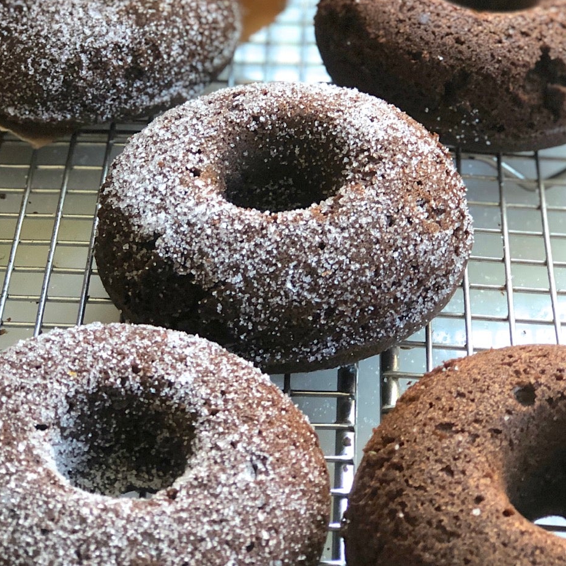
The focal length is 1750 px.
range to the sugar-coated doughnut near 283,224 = 365 millimetres
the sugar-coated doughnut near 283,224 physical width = 79 millimetres
